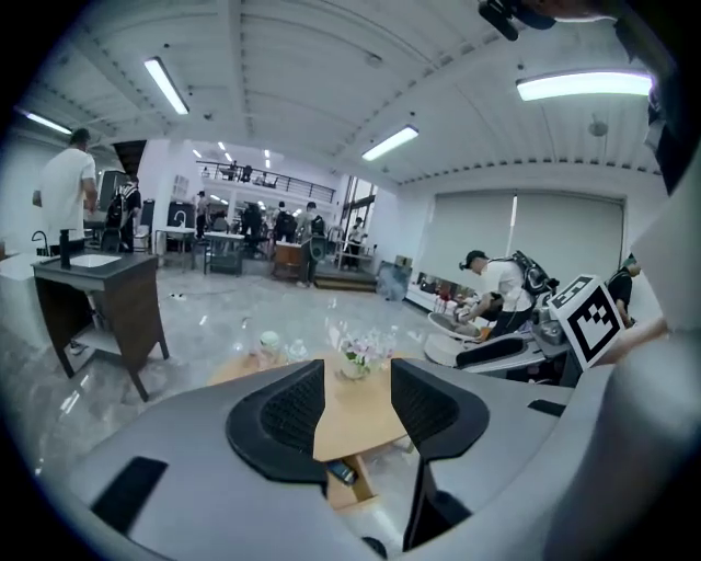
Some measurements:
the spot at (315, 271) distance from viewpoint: 3.57 meters.
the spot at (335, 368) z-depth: 0.70 meters.
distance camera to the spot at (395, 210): 4.08 meters.
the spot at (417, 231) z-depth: 3.49 meters.
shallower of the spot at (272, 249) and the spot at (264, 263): The spot at (264, 263).
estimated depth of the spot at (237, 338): 1.28 meters.
